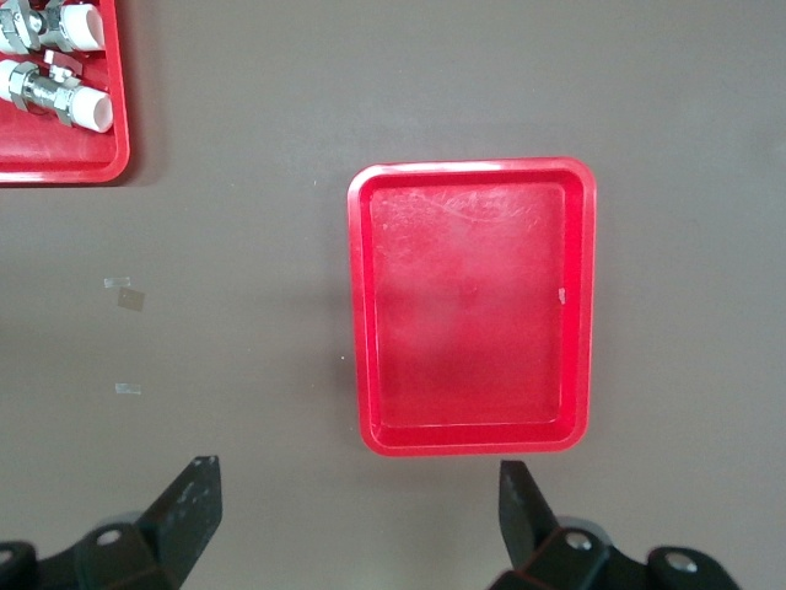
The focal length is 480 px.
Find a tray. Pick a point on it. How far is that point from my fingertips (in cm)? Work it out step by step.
Where the fingertips would meet: at (364, 470), depth ≈ 16.4 cm
Tray: at (473, 309), depth ≈ 55.3 cm
Forward = object depth - fingertip depth = 55.3 - 16.4 = 38.9 cm
Right of the fingertips ≈ 10.1 cm
Down from the fingertips ≈ -4.6 cm
Total distance = √(forward² + right² + down²) = √(38.9² + 10.1² + (-4.6)²) = 40.5 cm
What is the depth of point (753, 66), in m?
0.501
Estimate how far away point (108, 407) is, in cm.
58.3
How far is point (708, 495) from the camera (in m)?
0.591
